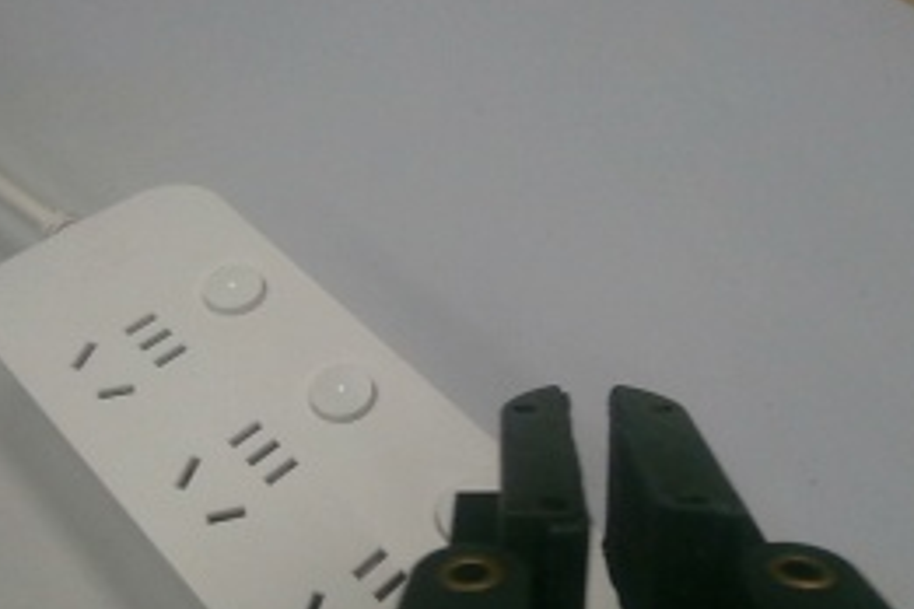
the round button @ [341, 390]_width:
0.014 m
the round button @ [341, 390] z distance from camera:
0.173 m
